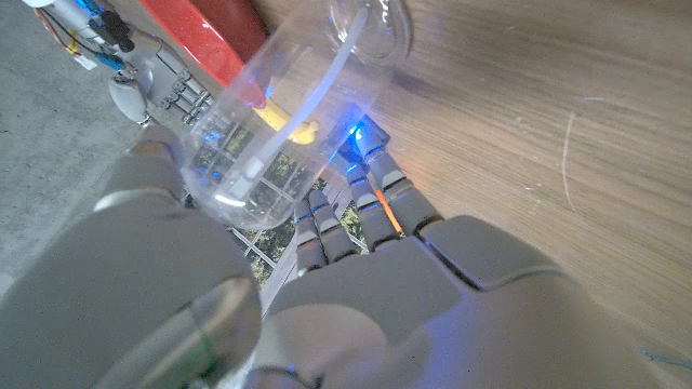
Q: Is the camera more than 50 cm away from the spot at column 393, row 137?
A: No
Q: From where the camera stands, is the spot at column 602, row 187 or the spot at column 588, row 48 closer?
A: The spot at column 588, row 48
Q: Can you tell how far the spot at column 443, row 199 is from the camera in centimetres? Roughly is fine.
A: Around 28 cm
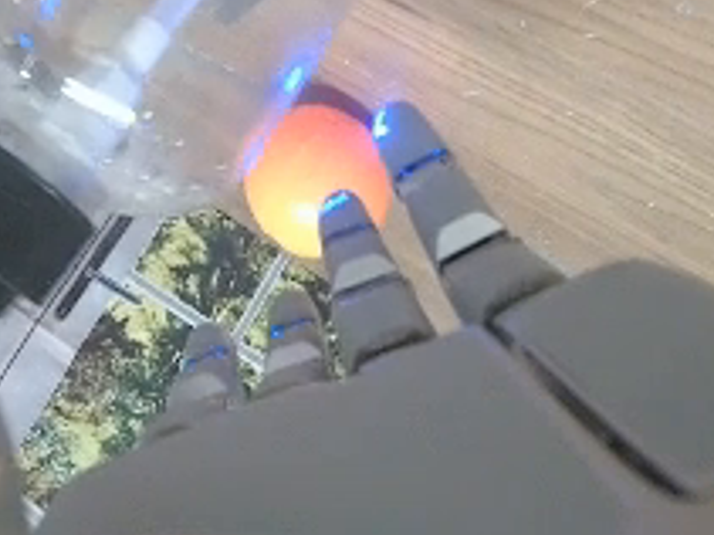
Q: Is the camera more than 85 cm away from the spot at column 302, row 154?
A: No
Q: From where the camera stands, is the spot at column 620, row 8 or the spot at column 563, row 191 closer?
A: The spot at column 620, row 8
Q: Can you tell how far the spot at column 583, row 123 is from the camera in centimetres? Roughly is fine.
A: Around 30 cm
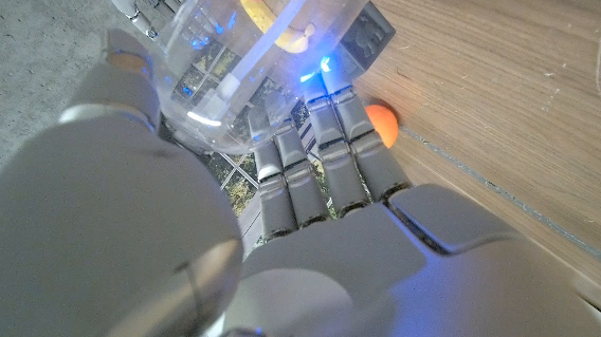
Q: Is the camera more than 49 cm away from the spot at column 51, row 90?
A: Yes
Q: From where the camera stands, is the spot at column 432, row 16 or the spot at column 390, row 51 closer?
A: The spot at column 432, row 16
Q: Can you tell how far the spot at column 374, row 13 is from the camera in centimetres? Roughly is fine.
A: Around 25 cm
